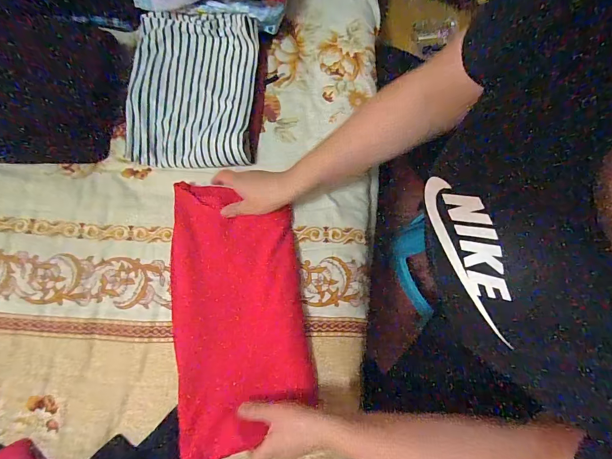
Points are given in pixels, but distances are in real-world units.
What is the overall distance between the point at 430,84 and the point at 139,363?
1.700 ft

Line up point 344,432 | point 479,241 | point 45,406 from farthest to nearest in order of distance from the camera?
point 45,406 > point 344,432 > point 479,241

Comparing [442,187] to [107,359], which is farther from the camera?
[107,359]

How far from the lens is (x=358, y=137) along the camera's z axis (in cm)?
41.6

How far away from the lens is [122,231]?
514 millimetres

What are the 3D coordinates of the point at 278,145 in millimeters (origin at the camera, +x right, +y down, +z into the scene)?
(-45, -138, 545)

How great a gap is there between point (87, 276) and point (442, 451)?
513 mm

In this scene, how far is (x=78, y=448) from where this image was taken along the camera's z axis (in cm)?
44.8

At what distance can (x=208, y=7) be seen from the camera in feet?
1.714

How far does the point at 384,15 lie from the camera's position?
2.535 feet

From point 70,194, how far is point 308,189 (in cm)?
38.1

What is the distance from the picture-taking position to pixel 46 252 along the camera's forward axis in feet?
1.628

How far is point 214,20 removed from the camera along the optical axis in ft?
1.738

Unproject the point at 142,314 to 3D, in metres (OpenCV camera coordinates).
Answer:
(-0.234, 0.122, 0.479)

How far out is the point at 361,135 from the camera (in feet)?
1.360

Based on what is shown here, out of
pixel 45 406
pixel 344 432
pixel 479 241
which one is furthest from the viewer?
pixel 45 406

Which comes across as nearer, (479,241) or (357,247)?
(479,241)

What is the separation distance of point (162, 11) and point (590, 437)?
2.396 feet

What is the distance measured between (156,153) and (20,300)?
0.947ft

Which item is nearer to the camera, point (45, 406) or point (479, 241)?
point (479, 241)

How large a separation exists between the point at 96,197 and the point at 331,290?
39.5cm

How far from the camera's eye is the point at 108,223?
51.6 cm

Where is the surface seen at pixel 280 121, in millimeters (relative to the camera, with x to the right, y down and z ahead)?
(-43, -180, 554)
